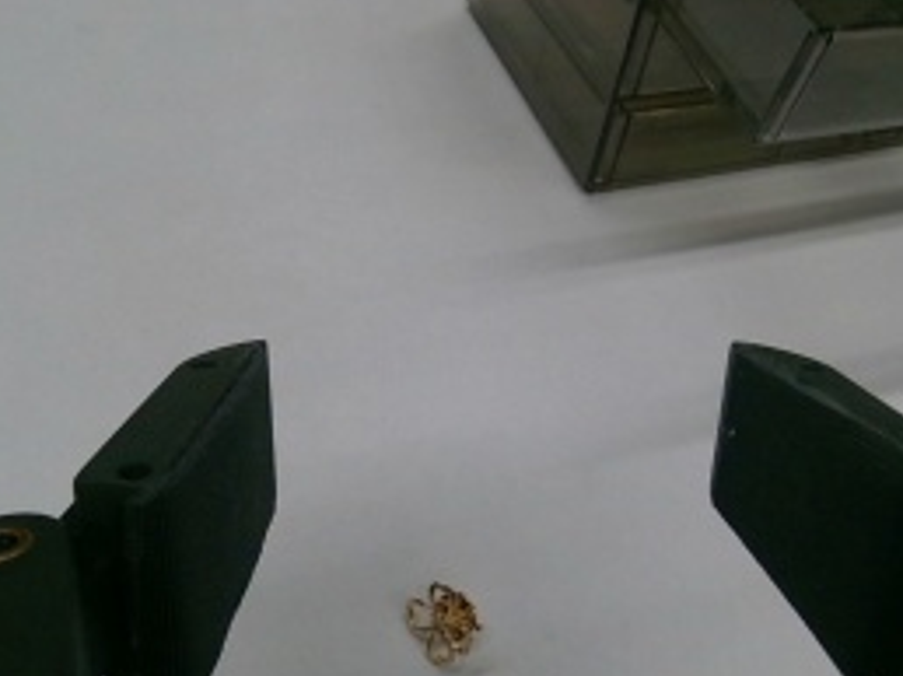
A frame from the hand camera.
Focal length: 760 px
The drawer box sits 17 centimeters from the camera.
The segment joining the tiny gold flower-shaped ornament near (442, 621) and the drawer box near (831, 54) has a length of 16 centimeters.
